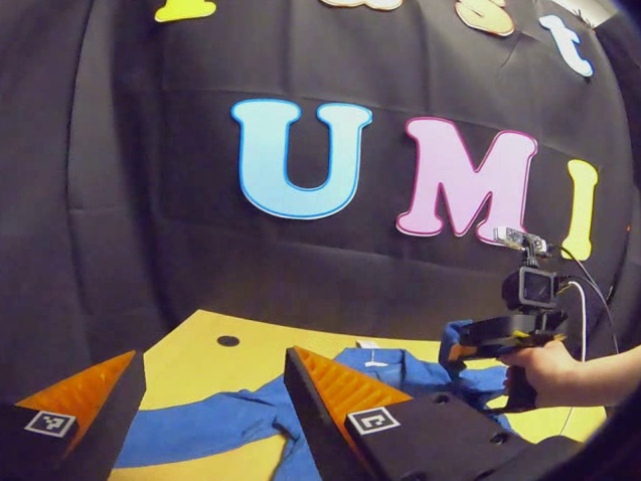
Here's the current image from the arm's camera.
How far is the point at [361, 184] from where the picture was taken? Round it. 72 cm
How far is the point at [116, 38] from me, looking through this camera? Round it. 59 cm
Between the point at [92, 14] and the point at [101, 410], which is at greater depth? the point at [92, 14]
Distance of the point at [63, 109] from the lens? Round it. 56 cm
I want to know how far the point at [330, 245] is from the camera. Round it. 77 cm
